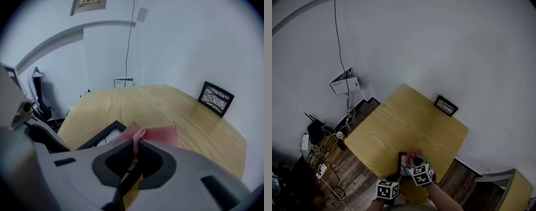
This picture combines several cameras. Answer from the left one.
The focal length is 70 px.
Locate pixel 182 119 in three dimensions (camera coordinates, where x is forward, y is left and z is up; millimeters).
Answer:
(174, -157, -42)

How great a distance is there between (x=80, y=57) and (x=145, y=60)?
854 mm

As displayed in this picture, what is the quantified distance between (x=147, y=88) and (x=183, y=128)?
0.305m

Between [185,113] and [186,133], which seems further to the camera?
[185,113]

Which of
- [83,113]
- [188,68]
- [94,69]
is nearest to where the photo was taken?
[83,113]

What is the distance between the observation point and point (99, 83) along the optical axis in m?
0.903

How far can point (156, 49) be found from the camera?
0.497 m

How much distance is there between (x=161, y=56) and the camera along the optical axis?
468mm

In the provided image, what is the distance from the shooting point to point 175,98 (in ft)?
0.932

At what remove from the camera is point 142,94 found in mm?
326

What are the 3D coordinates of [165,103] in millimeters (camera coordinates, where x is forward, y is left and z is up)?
(247, -134, 6)

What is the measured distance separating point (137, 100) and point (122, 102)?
6.2cm

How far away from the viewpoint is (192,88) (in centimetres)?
29.2

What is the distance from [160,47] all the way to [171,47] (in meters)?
0.140

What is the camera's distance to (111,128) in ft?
0.480

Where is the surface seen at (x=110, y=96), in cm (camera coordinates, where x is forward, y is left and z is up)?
(31.9, 10.7, 4.7)

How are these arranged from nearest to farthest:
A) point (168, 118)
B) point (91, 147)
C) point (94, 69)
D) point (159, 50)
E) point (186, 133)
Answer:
point (91, 147)
point (186, 133)
point (168, 118)
point (159, 50)
point (94, 69)

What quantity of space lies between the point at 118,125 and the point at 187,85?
43.1 centimetres

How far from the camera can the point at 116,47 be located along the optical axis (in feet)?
2.297

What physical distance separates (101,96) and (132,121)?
0.757 feet

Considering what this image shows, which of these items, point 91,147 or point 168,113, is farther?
point 168,113

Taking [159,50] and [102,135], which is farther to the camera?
[159,50]

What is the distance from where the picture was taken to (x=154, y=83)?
660 mm
